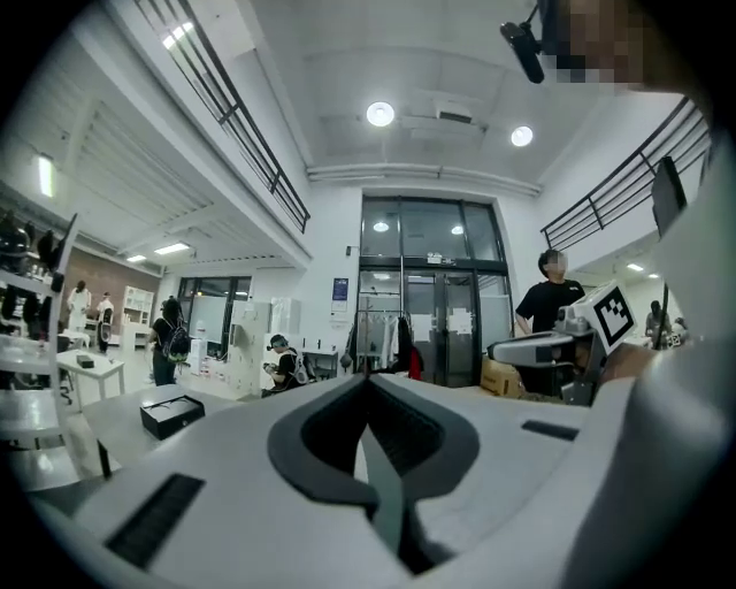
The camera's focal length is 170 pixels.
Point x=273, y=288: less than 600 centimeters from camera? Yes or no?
Yes
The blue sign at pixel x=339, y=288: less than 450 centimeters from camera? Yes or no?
Yes
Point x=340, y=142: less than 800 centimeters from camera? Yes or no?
Yes
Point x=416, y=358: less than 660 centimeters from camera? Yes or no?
Yes
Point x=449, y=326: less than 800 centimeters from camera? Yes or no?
Yes
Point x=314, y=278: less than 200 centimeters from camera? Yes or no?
No
